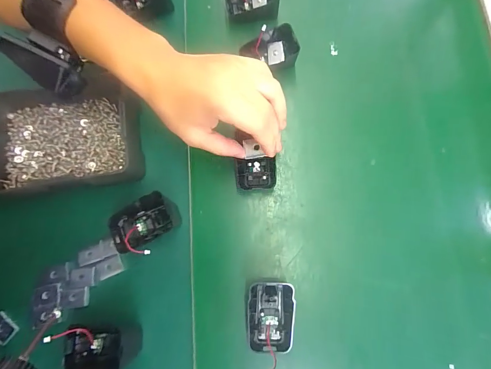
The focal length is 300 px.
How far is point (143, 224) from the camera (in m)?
0.298
